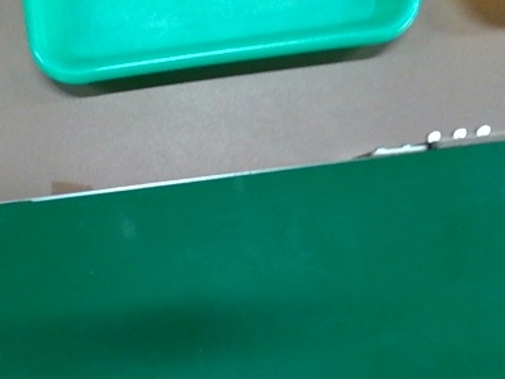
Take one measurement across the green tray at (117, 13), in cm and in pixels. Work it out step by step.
True size ≈ 24.9 cm
Edge pixels: (25, 15), (414, 15)
Apparent size = 414 - 25 = 389 px
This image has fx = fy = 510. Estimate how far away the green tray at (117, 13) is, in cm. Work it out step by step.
Distance from the camera = focal length · true size / apparent size = 510 · 24.9 / 389 = 32.6 cm
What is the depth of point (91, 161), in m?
0.36
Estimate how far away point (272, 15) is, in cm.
34.4
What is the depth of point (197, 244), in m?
0.29
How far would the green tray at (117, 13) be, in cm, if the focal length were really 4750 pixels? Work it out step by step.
Distance from the camera = focal length · true size / apparent size = 4750 · 24.9 / 389 = 304.0 cm
